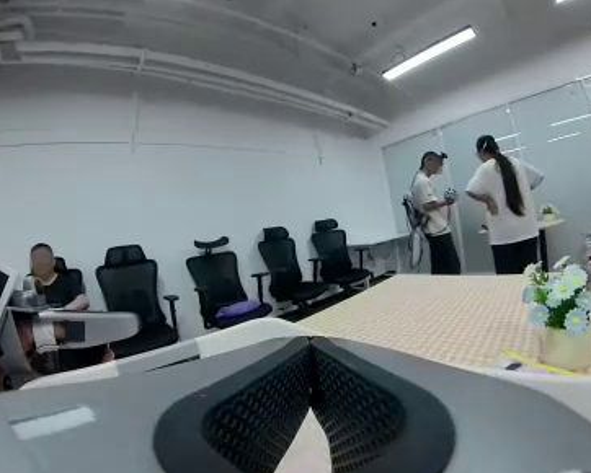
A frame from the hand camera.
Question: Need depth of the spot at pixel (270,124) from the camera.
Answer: The z-distance from the camera to the spot at pixel (270,124) is 116.8 in.

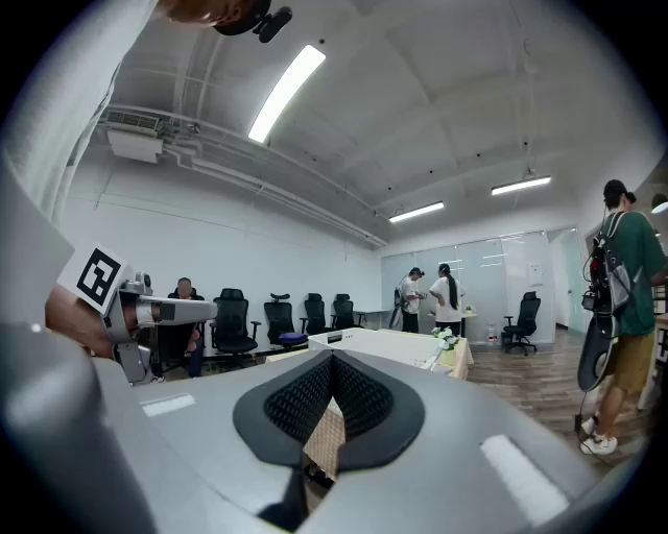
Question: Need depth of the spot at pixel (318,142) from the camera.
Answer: The z-distance from the camera to the spot at pixel (318,142) is 91.4 in.

